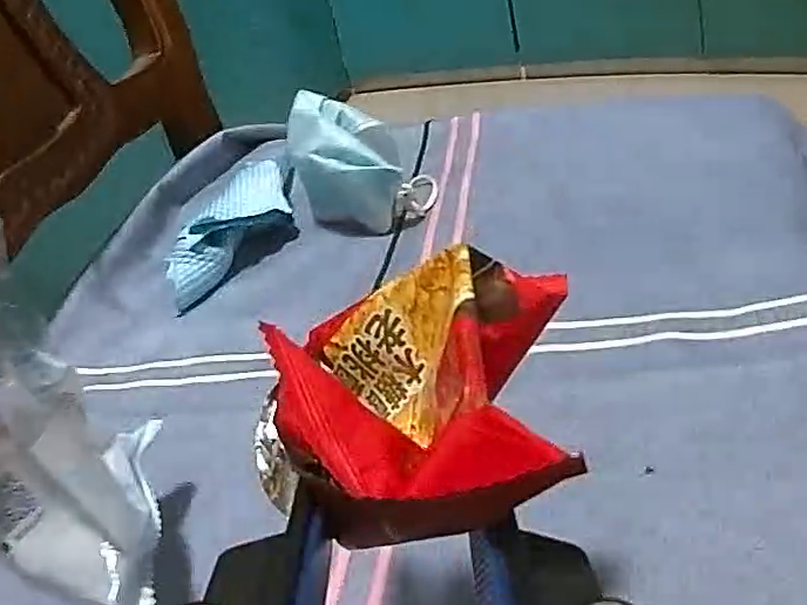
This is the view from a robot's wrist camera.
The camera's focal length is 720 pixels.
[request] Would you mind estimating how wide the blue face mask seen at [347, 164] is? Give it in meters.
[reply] roughly 0.060m
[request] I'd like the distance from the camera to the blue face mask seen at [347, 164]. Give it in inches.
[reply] roughly 14.6in
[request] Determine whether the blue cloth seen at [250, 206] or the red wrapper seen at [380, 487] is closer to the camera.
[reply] the red wrapper
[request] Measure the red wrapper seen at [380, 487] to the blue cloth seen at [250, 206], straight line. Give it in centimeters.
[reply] roughly 31.3cm
